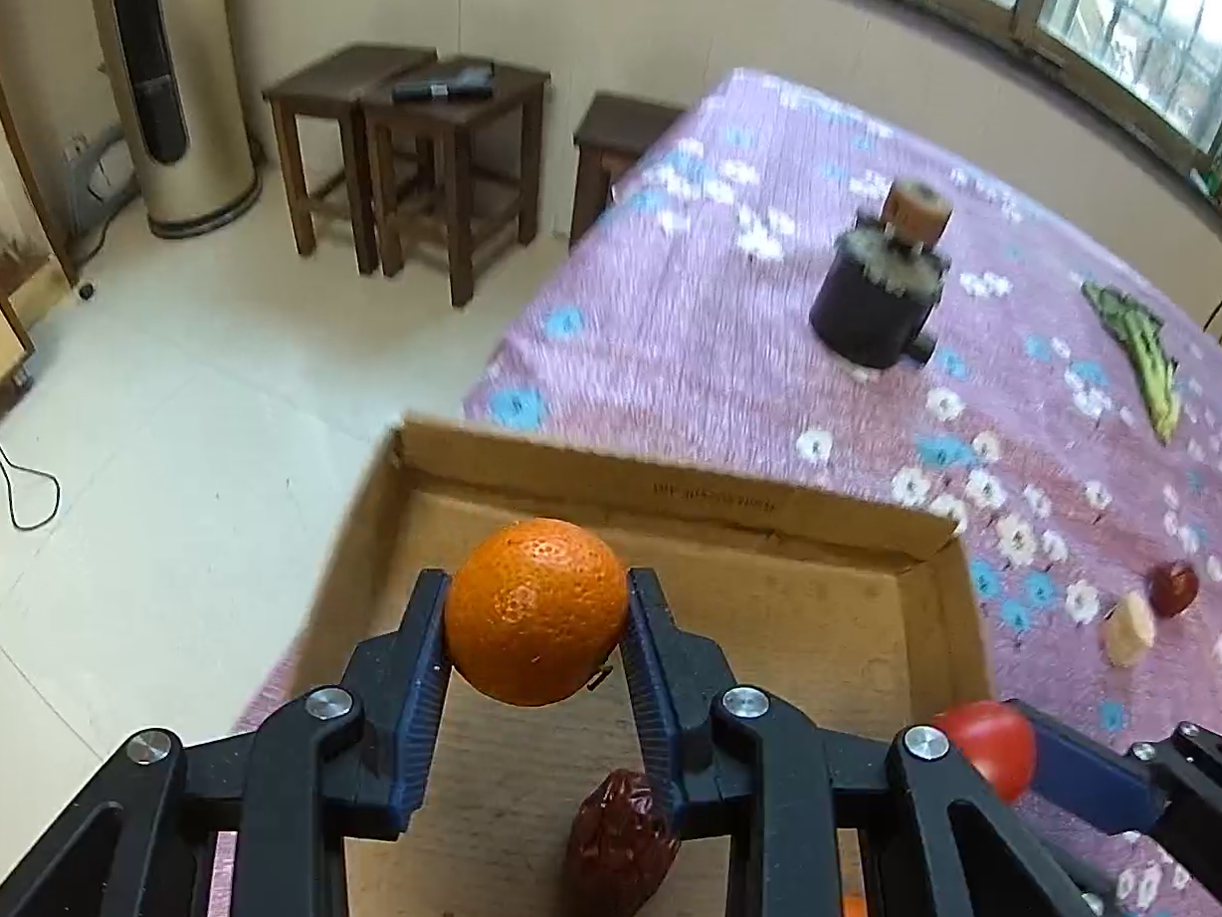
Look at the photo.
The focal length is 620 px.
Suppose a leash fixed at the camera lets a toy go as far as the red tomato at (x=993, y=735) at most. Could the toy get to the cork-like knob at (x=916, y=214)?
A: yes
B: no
B
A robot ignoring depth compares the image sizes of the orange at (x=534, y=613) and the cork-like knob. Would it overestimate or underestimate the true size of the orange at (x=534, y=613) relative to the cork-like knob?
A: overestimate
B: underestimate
A
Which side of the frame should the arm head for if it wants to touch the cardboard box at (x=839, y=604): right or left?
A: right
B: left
A
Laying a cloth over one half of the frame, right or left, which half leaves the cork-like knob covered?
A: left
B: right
B
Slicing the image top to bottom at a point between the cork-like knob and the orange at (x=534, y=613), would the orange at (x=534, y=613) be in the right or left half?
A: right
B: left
B
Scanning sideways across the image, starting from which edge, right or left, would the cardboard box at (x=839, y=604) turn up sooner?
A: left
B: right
B
